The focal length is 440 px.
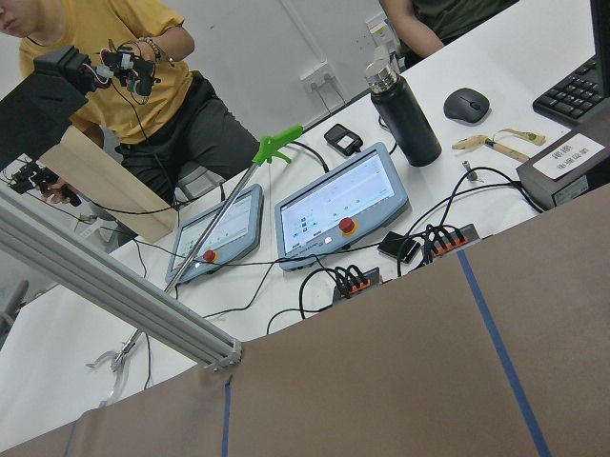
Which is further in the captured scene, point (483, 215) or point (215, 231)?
point (215, 231)

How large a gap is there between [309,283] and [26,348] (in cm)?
111.8

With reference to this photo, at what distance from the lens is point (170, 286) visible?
1.085m

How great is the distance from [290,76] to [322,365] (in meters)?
2.048

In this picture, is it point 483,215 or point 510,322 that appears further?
point 483,215

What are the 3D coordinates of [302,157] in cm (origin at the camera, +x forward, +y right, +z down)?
(117.7, -0.9, -18.6)

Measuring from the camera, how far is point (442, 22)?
133.1 cm

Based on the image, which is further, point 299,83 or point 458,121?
point 299,83

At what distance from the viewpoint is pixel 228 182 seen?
1.312m

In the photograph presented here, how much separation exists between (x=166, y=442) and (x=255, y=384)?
7.12 inches

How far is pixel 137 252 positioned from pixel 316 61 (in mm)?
1481

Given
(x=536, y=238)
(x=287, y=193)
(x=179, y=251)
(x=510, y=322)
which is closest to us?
(x=510, y=322)

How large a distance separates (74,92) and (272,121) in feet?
5.241

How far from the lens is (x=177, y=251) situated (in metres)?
1.201

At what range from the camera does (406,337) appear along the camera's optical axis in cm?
56.4

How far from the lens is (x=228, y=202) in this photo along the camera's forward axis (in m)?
1.109

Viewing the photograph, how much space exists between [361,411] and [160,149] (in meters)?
1.287

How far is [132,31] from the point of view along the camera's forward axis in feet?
4.715

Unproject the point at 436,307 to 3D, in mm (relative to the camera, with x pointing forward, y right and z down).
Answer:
(566, 167, 103)

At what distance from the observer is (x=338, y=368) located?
594 millimetres

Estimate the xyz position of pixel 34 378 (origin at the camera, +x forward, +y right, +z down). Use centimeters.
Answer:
(128.1, -79.2, 44.3)

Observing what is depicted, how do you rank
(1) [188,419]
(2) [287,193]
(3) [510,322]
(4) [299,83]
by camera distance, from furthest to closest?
(4) [299,83], (2) [287,193], (1) [188,419], (3) [510,322]

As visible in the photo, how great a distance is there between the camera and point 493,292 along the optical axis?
0.533 m
